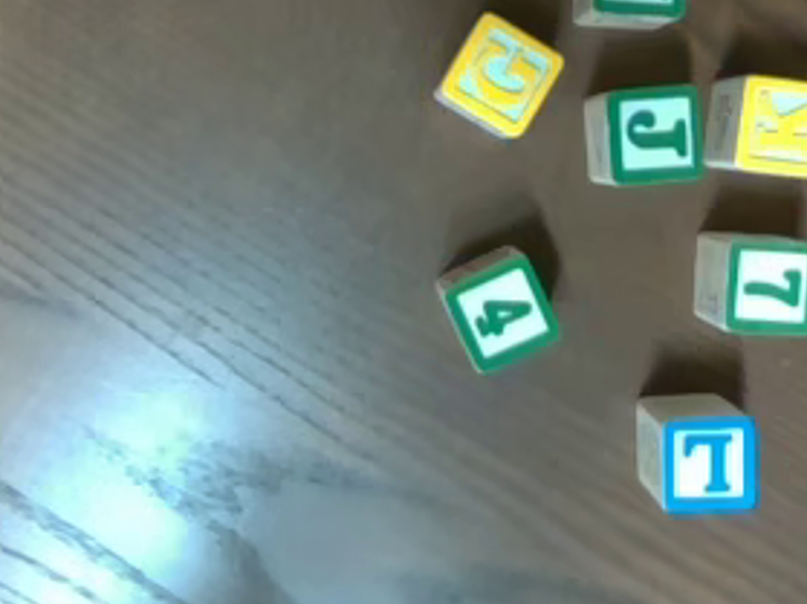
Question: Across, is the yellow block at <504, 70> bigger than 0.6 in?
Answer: Yes

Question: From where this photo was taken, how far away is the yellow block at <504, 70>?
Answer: 11.7 in

